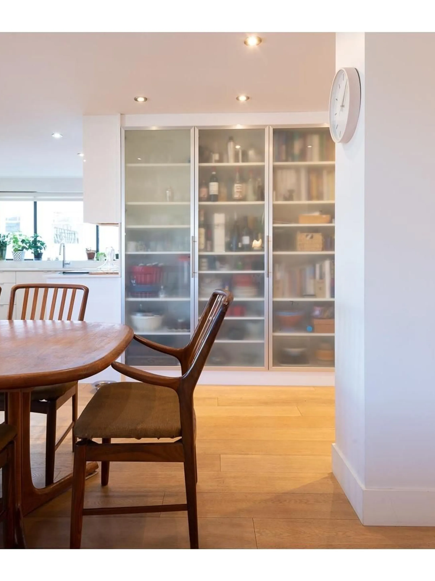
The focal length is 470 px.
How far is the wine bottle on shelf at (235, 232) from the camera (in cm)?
392.0
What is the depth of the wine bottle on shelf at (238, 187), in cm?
386.3
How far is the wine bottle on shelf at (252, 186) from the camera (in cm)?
387.9
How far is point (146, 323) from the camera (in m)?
3.938
